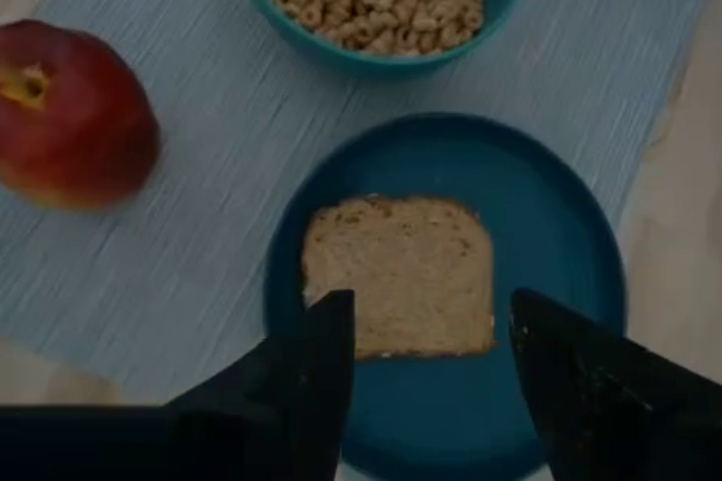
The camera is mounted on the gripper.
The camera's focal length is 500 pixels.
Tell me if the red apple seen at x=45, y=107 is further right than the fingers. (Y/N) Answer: N
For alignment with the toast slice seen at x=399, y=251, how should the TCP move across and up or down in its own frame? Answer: 0.8 centimetres to the left, then 5.4 centimetres down
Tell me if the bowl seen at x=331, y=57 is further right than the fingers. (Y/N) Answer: N
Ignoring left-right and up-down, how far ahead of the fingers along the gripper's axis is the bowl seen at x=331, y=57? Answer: Roughly 15.9 centimetres
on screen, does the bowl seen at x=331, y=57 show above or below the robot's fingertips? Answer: Above
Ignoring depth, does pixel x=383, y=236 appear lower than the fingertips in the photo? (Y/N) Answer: N
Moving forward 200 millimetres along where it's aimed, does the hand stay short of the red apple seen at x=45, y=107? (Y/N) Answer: N
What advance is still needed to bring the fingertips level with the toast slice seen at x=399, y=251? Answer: Roughly 16.6 centimetres
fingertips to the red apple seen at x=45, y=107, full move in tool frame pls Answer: 14.7 centimetres to the left, then 3.3 centimetres up, then 10.2 centimetres forward
